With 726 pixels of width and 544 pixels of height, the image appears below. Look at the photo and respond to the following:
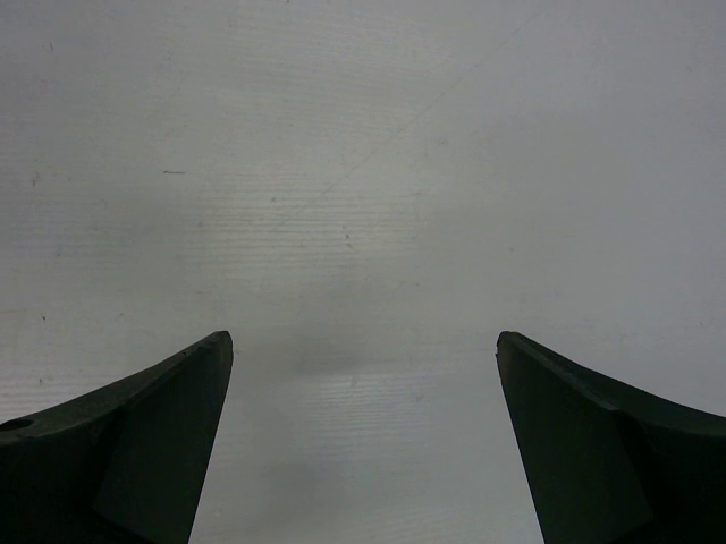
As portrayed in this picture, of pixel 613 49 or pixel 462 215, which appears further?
pixel 613 49

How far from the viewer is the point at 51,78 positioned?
0.212 m

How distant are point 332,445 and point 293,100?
18.7 centimetres

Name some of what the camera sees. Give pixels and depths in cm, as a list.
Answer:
- desk [363, 170]: 24.6 cm

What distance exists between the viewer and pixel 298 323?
23.6 centimetres

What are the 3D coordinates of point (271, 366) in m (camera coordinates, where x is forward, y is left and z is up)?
(0.232, 0.052, -0.046)

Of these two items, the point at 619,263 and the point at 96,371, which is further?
the point at 619,263

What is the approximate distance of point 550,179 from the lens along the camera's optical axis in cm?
27.3

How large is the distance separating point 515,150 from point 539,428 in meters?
0.198

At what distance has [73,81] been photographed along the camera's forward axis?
0.214 m

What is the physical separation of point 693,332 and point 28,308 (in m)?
0.387

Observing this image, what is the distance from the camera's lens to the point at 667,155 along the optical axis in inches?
11.52

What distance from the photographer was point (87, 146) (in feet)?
0.705

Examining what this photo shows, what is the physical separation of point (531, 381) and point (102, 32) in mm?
251

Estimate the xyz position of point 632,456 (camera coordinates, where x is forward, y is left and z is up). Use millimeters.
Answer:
(74, -44, -30)

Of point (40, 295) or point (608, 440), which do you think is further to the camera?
point (40, 295)

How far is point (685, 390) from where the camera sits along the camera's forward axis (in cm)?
29.2

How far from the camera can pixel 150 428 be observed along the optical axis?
93 millimetres
